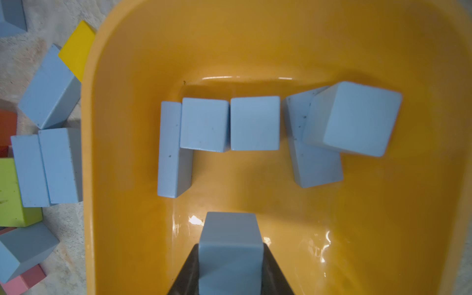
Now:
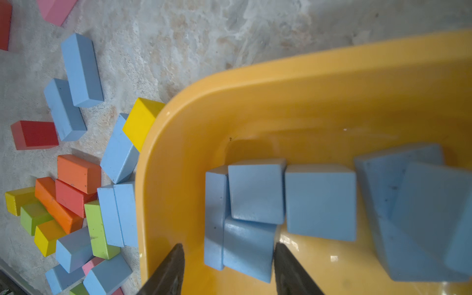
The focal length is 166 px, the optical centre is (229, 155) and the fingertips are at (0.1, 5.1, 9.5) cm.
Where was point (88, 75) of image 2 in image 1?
out of view
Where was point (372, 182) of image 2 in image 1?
[291, 112]
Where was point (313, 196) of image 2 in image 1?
[250, 117]
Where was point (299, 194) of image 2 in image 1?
[240, 116]
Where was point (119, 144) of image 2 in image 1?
[49, 78]
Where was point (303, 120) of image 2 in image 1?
[247, 68]
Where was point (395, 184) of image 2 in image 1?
[305, 114]
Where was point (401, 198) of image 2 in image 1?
[308, 122]
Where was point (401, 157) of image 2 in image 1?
[309, 94]
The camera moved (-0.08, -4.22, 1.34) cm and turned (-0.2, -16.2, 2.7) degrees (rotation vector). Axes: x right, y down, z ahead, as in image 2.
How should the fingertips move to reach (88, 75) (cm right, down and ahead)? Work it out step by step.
In image 1: out of view, so can't triangulate
Depth: about 16.9 cm
Right of the camera: about -14.4 cm
Down from the camera: about -7.6 cm
From the fingertips = (right, down, depth) - fingertips = (-14.4, -7.6, 16.9) - (0.1, 5.1, 9.5) = (-14.5, -12.7, 7.4) cm
Is that point where the fingertips would close? no
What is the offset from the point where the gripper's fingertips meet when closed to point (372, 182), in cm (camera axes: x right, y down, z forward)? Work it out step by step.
In image 1: (291, 112)
Lens distortion: small
Corrected for the turn = (291, 112) rotated by (0.2, 16.2, -2.7) degrees = (350, 100)
Disparity in y = 100 - 182 = -82 px
Pixels from centre = 100 - 155 = -55 px
Depth = (focal length * move down - pixels from centre * move ahead) / disparity = (166 * (-4.22) - (-55) * 1.34) / (-82) = (-700.52 - (-73.7)) / (-82) = -626.82 / (-82) = 7.6 cm
Right of the camera = (x - centre x) * depth / focal length = (372 - 229) * 7.6 / 166 = 6.5 cm
Down from the camera = (y - centre y) * depth / focal length = (182 - 155) * 7.6 / 166 = 1.2 cm
From the fingertips = (right, down, depth) - fingertips = (6.5, 1.2, 7.6) - (0.1, 5.1, 9.5) = (6.4, -3.9, -1.9) cm
Is that point where the fingertips would close? no
